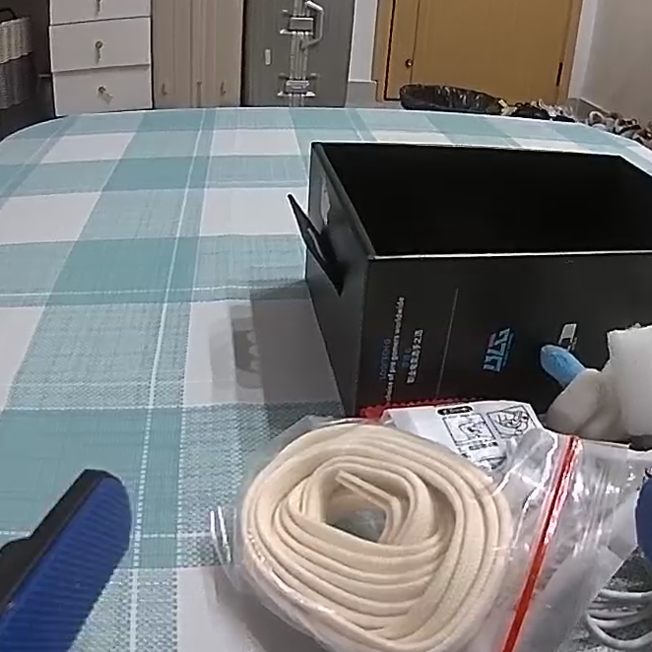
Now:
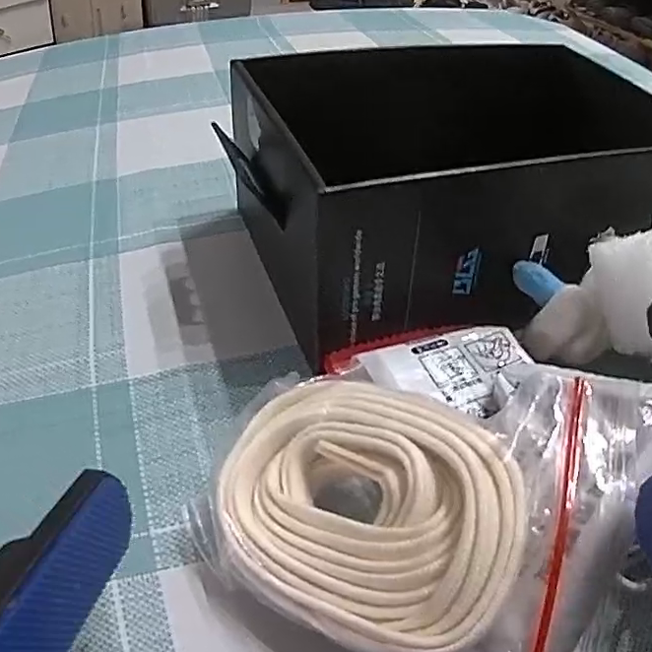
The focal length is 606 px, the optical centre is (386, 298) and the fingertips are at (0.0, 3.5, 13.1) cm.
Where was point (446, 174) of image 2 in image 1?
[487, 257]
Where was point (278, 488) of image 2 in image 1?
[297, 506]
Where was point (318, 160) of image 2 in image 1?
[372, 231]
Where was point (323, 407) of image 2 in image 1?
[347, 443]
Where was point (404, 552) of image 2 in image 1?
[395, 567]
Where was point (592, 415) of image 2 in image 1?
[581, 470]
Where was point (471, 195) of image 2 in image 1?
[508, 278]
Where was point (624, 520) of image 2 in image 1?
[596, 565]
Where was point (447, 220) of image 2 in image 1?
[484, 299]
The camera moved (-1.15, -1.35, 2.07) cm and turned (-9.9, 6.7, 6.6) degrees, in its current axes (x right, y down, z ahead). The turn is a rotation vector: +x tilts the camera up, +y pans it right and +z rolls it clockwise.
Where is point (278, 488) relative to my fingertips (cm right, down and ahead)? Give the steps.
Same point in image 1: (297, 506)
Lens distortion: small
Without the rotation = (297, 506) rotated by (9.9, -6.7, -6.6) degrees = (247, 410)
Shift in y = 410 - 488 = -78 px
Pixels from centre = 410 - 298 = 112 px
Depth = (focal length * move down - pixels from centre * move ahead) / shift = (606 * (-1.35) - 112 * 2.07) / (-78) = (-818.1 - 231.84) / (-78) = -1049.94 / (-78) = 13.5 cm
Right of the camera ≈ -2.5 cm
Down from the camera ≈ 4.4 cm
From the fingertips = (right, down, depth) - fingertips = (-2.5, 4.4, 13.5) - (0.0, 3.5, 13.1) = (-2.5, 0.9, 0.4) cm
Is that point where the fingertips would close? maybe
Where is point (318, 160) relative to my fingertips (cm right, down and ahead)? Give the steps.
Same point in image 1: (372, 231)
Lens distortion: too large to triangulate
Depth by eye ≈ 27.5 cm
Right of the camera = (x - centre x) * depth / focal length = (318 - 386) * 27.5 / 606 = -3.1 cm
Down from the camera = (y - centre y) * depth / focal length = (160 - 298) * 27.5 / 606 = -6.3 cm
From the fingertips = (right, down, depth) - fingertips = (-3.1, -6.3, 27.5) - (0.0, 3.5, 13.1) = (-3.1, -9.8, 14.4) cm
Is that point where the fingertips would close? no
